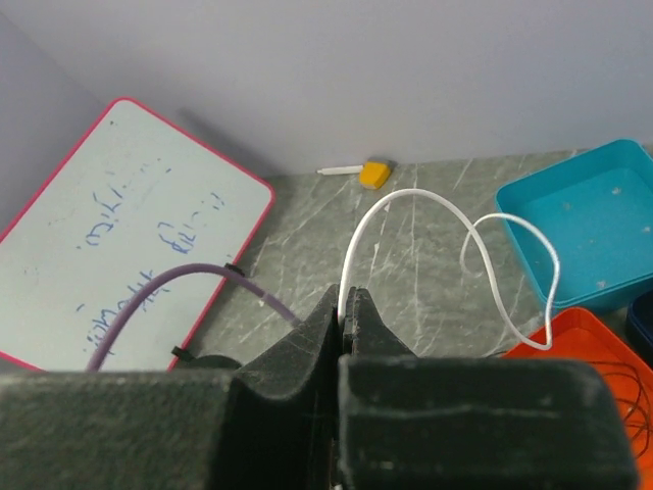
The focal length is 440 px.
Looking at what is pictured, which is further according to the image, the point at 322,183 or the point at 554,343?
the point at 322,183

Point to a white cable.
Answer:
(412, 191)

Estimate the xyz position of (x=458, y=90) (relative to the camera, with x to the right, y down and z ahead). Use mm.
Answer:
(180, -210, 586)

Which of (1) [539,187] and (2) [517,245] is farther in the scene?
(1) [539,187]

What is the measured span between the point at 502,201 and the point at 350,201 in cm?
26.7

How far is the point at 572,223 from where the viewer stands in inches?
21.37

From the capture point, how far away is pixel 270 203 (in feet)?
2.599

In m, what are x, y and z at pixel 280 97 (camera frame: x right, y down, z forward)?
(-0.072, -0.234, 0.711)

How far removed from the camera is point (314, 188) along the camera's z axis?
0.818 meters

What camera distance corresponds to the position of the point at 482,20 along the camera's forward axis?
1.627 ft

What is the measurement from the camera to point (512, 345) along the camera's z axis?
50.3cm

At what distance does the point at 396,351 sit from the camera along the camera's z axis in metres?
0.087

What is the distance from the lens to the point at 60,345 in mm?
669

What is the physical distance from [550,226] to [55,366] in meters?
0.714

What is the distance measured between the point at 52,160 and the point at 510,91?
75.6cm

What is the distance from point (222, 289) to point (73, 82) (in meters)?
0.467

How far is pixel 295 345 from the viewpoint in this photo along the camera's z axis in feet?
0.305

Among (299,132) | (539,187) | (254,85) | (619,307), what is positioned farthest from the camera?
(299,132)
